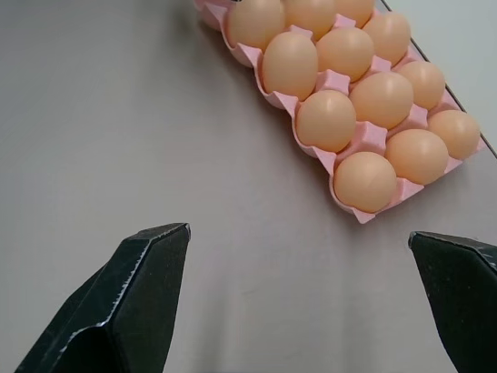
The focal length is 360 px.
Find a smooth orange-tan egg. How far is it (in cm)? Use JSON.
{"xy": [456, 127], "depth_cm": 25.3}
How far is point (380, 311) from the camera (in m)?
0.225
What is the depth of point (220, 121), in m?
0.259
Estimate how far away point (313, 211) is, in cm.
24.6
